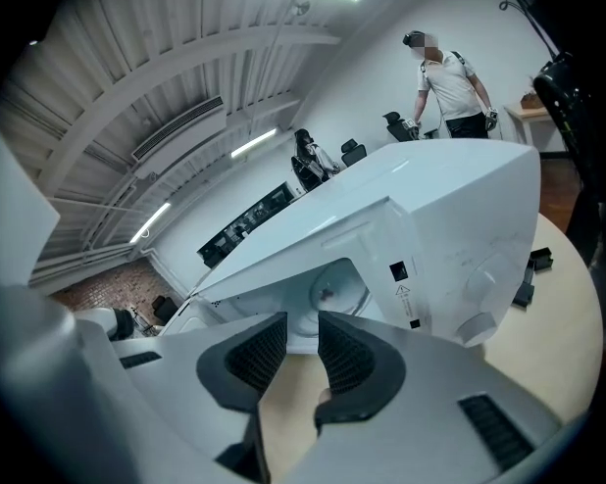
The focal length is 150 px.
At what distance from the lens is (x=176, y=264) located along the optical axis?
329.9 centimetres

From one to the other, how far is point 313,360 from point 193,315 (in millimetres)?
257

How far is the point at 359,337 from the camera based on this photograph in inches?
2.56

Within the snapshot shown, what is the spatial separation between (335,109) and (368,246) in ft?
11.267

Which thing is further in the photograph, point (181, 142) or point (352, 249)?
point (181, 142)

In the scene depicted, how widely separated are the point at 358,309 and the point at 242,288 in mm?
219

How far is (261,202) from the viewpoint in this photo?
13.408 feet

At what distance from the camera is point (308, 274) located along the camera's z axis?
1.539 ft

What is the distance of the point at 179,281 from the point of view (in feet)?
11.095

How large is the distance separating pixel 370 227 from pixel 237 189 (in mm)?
4279

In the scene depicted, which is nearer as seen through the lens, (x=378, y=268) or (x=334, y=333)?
(x=334, y=333)

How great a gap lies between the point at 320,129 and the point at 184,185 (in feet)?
11.489

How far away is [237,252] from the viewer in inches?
11.34

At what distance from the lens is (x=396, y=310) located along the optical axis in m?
0.138

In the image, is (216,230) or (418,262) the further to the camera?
(216,230)

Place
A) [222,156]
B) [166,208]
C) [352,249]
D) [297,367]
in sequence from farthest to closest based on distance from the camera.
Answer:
1. [222,156]
2. [166,208]
3. [297,367]
4. [352,249]

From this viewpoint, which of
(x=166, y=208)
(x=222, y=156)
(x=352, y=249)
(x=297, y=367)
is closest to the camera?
(x=352, y=249)

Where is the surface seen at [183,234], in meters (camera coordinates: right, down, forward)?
(-3.141, -0.184, 3.283)

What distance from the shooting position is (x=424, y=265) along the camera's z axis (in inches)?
3.34

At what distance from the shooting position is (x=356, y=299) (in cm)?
28.9

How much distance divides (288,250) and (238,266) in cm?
8.5

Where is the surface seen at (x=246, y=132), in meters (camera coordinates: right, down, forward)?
(-1.321, -2.560, 2.865)

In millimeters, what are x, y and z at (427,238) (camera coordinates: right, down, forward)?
(69, -2, 68)
